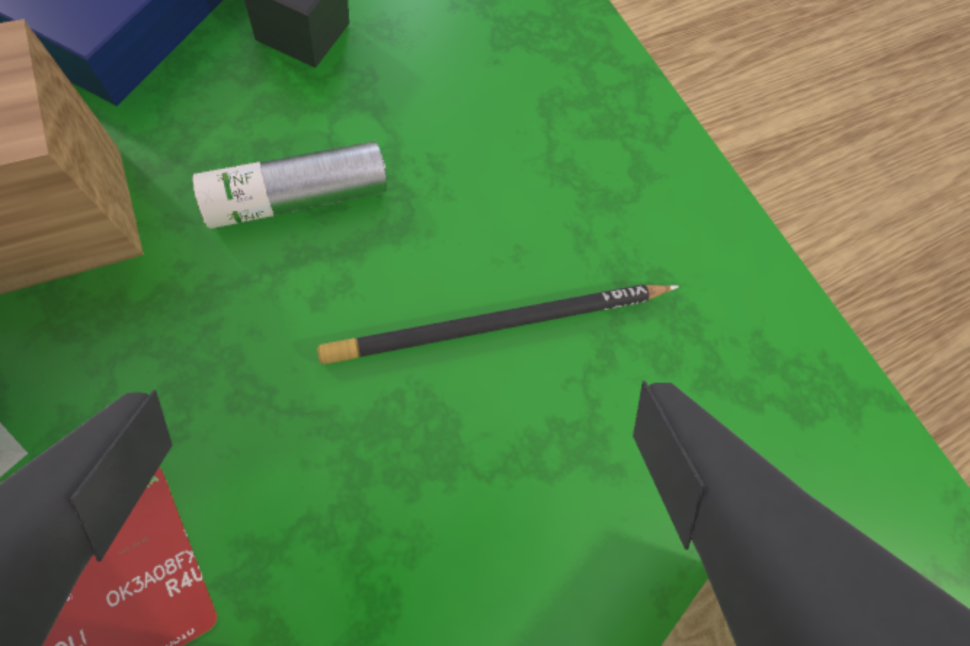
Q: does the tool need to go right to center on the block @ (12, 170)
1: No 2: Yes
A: 1
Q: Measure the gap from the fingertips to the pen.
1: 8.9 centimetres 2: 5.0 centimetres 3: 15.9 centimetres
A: 1
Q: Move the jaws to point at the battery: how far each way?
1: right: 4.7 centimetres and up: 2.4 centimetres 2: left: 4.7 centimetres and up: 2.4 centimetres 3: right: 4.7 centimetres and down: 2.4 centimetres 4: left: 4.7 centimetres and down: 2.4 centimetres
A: 2
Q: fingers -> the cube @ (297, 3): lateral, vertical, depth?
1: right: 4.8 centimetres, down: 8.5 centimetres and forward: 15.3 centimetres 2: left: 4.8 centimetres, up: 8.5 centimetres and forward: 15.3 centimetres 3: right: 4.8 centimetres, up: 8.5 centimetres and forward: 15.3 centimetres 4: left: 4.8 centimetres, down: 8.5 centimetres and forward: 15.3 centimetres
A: 2
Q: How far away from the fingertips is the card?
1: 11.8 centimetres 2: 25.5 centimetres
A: 1
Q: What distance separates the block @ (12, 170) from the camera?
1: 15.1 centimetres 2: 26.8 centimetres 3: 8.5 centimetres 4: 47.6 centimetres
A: 1
